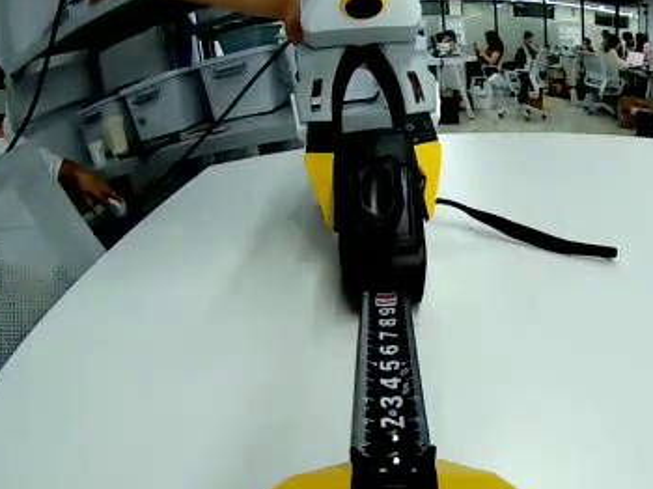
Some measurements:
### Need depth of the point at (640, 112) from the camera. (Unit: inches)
116.8 in

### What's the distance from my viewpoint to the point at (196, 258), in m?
0.315 m

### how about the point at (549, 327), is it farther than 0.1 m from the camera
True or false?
true

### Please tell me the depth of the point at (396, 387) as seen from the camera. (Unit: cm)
13.9 cm

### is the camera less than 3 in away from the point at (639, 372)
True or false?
false

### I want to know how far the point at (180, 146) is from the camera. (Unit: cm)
113.6 cm

